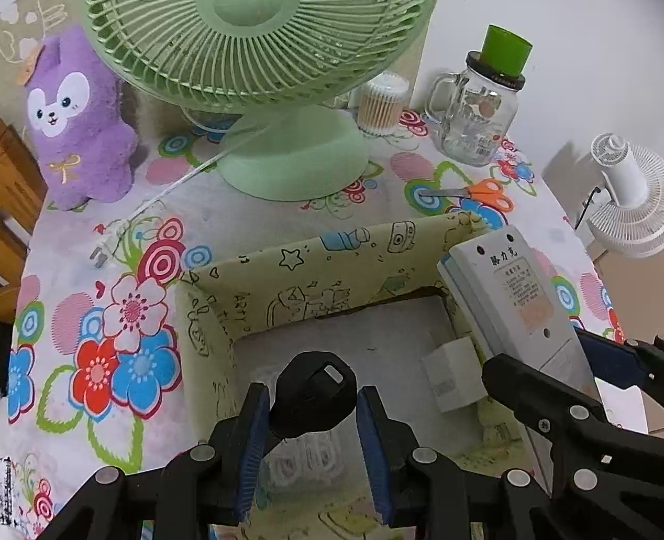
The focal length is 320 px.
> How long would a straight line from pixel column 452, row 488 to the white adapter located at column 451, row 374 be? Use a full sentence.
A string stretched from pixel column 452, row 488 to the white adapter located at column 451, row 374 would measure 149 mm.
> Which one is deeper in the image, the pale green fabric box located at column 286, row 280 or the purple plush toy located at column 76, row 117? Use a full sentence.
When the purple plush toy located at column 76, row 117 and the pale green fabric box located at column 286, row 280 are compared by camera distance, the farther is the purple plush toy.
> Give the 3D distance separating the black key fob located at column 314, row 398 and the purple plush toy located at column 76, row 117. Use a full sentence.
The purple plush toy located at column 76, row 117 lies at a distance from the black key fob located at column 314, row 398 of about 340 mm.
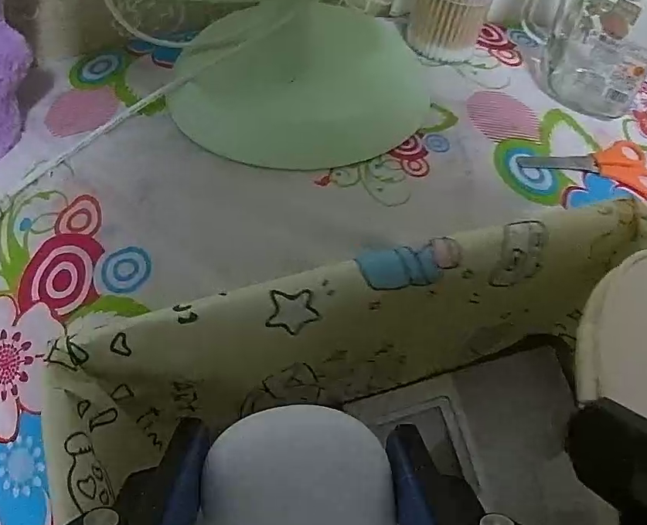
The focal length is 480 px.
> How long would a straight line from pixel column 515, row 111 to the pale green fabric box located at column 366, row 303 be? Use a full sentence.
A string stretched from pixel column 515, row 111 to the pale green fabric box located at column 366, row 303 would measure 258 mm.
> Which one is deeper in the image, pixel column 450, row 309 or pixel column 301, row 165? Use a full sentence.
When pixel column 301, row 165 and pixel column 450, row 309 are compared by camera distance, the farther is pixel column 301, row 165.
> Give the 3D distance separating pixel column 556, row 187 and pixel column 45, row 11. Use a full sentence.
Pixel column 45, row 11 lies at a distance from pixel column 556, row 187 of about 388 mm.
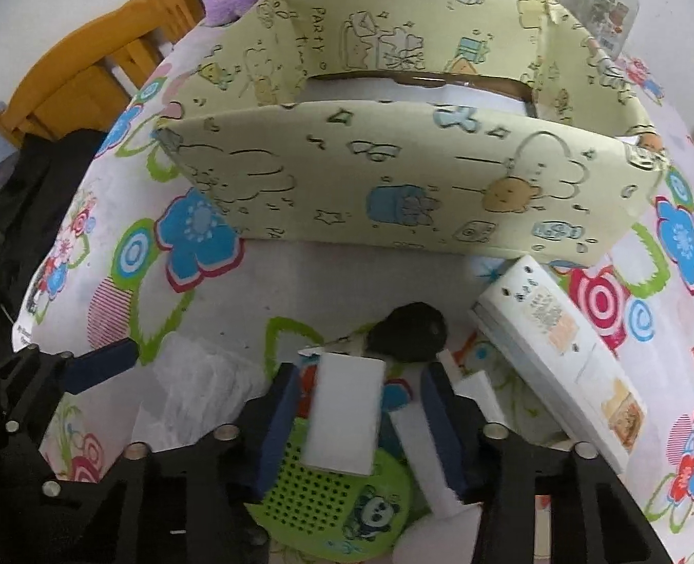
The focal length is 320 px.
> How long would a straight line from the long white power strip located at column 557, row 351 to the black key fob located at column 410, row 333 be? Use a full sentence.
A string stretched from the long white power strip located at column 557, row 351 to the black key fob located at column 410, row 333 would measure 73 mm.
> Which one is deeper in the image, pixel column 516, row 71 or the long white power strip located at column 557, row 351? Use a full sentence.
When the long white power strip located at column 557, row 351 and pixel column 516, row 71 are compared by camera distance, the farther is pixel column 516, row 71.
> Give the 3D distance separating pixel column 304, row 299 and the white charger block located at column 346, row 412. Use a full sentence.
The white charger block located at column 346, row 412 lies at a distance from pixel column 304, row 299 of about 74 mm.
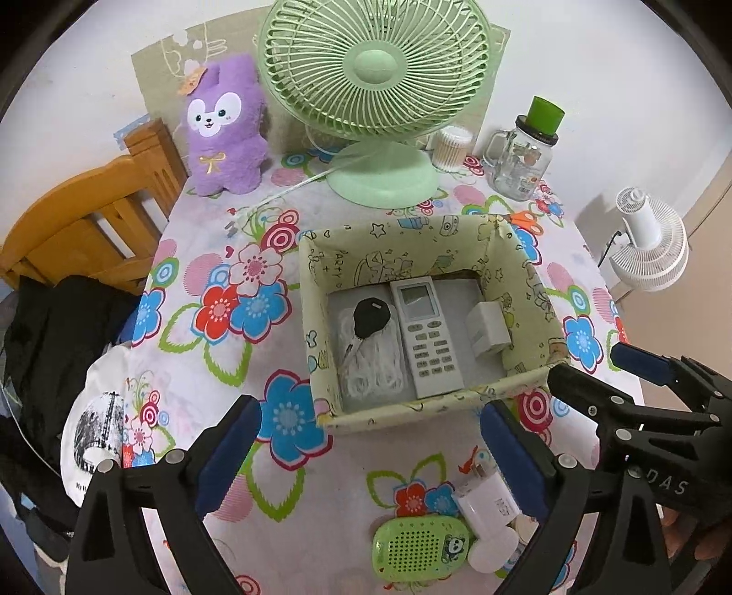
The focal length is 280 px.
> How long would a straight line from the white remote located at column 427, row 338 to the green fan located at column 370, row 91 be? Use a full sentence.
A string stretched from the white remote located at column 427, row 338 to the green fan located at column 370, row 91 would measure 234 mm.
> Which one is deeper in the image, the swab tub located at column 451, row 145 or the black key located at column 372, row 318? Use a full sentence.
When the black key located at column 372, row 318 and the swab tub located at column 451, row 145 are compared by camera distance, the farther is the swab tub.
> Give the 3D distance separating the yellow-green fabric box located at column 429, row 403 and the black key located at column 372, row 318. Use a full sentence.
The black key located at column 372, row 318 lies at a distance from the yellow-green fabric box located at column 429, row 403 of about 103 mm.
